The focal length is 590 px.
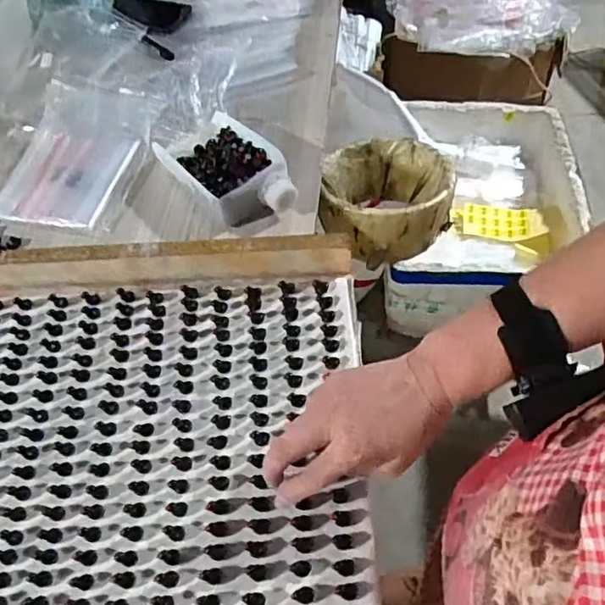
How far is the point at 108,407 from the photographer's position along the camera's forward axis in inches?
19.94

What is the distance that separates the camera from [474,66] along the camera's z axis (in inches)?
64.36

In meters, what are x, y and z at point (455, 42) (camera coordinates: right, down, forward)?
(0.418, -0.710, 1.604)

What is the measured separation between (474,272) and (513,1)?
912 millimetres

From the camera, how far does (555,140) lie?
1432 millimetres

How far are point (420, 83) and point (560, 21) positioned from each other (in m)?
0.419

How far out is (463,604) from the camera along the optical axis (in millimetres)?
347

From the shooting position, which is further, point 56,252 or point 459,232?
point 459,232

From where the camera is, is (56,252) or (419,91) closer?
(56,252)

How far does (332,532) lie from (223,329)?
0.204 metres

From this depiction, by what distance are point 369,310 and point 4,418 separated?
0.980 metres

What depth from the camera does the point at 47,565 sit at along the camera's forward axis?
43.7 cm

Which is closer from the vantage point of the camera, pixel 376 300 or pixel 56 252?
pixel 56 252

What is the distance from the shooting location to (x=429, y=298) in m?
1.253

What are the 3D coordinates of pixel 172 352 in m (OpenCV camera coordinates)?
(-0.119, 0.045, 0.537)

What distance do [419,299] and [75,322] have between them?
2.760ft

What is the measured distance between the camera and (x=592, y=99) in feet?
6.102

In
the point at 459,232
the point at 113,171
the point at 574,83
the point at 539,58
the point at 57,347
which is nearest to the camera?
the point at 57,347

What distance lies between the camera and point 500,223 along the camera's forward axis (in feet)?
4.593

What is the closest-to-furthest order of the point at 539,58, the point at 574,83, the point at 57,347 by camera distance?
the point at 57,347
the point at 539,58
the point at 574,83

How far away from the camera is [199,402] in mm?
509

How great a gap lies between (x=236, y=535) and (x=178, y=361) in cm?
16.2

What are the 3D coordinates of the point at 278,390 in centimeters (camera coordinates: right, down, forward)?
(-2.1, 7.6, 51.1)
